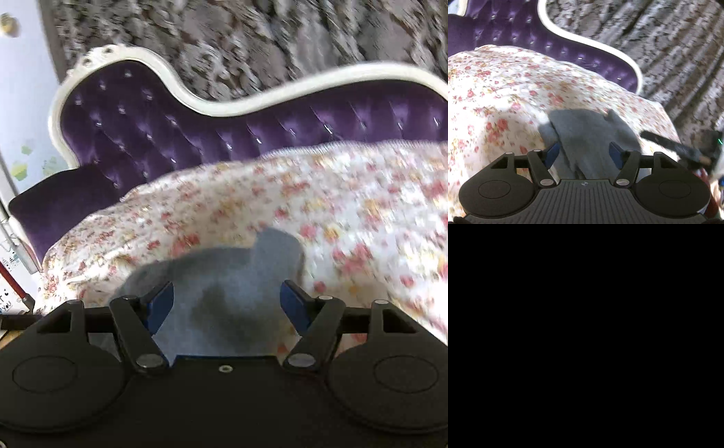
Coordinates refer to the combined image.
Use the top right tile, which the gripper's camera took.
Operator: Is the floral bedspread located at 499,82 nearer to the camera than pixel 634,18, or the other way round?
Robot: the floral bedspread located at 499,82
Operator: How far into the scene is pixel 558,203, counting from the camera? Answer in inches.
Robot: around 1.9 in
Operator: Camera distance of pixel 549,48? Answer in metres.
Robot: around 0.595 m
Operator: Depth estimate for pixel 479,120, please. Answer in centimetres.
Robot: around 19.3 cm
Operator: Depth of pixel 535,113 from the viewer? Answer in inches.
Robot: around 10.6 in
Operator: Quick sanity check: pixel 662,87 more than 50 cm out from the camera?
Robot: yes
